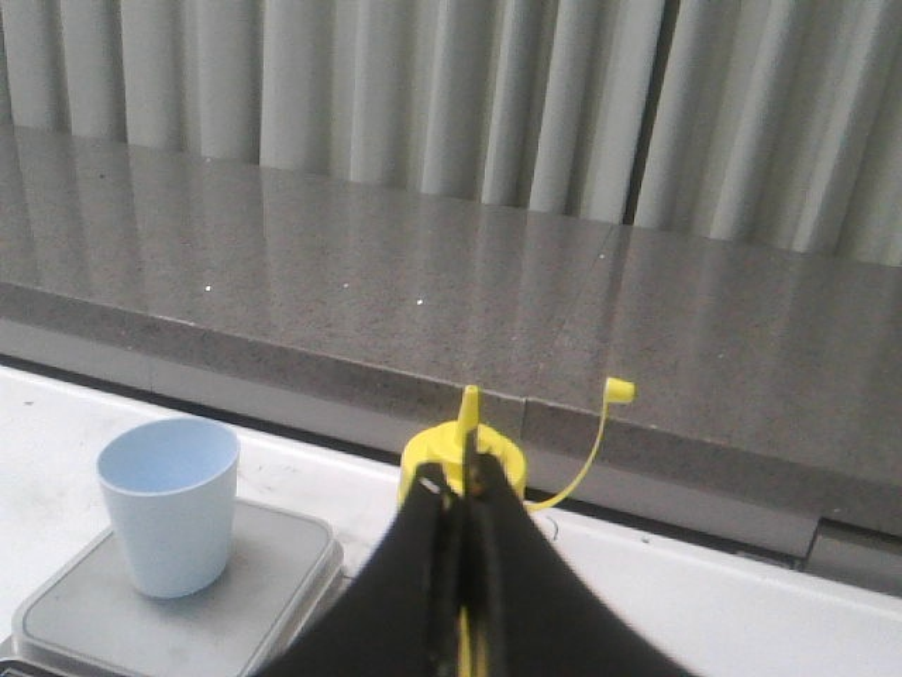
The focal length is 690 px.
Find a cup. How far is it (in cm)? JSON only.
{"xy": [167, 473], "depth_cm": 41.6}
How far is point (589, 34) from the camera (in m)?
1.005
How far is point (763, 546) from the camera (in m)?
0.544
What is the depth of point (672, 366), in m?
0.623
